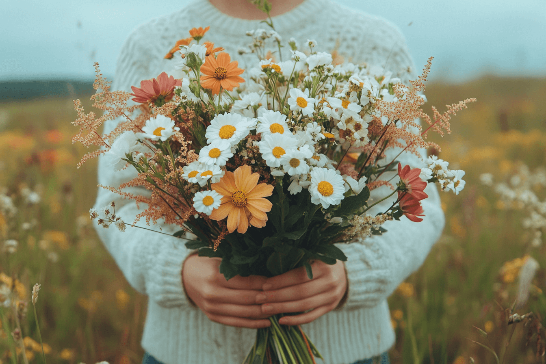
**The orange cosmos flower seen at 242,200: how wide? A rough figure will do.**
8cm.

**Say the depth of the orange cosmos flower seen at 242,200. A rough figure will do.**
57cm.

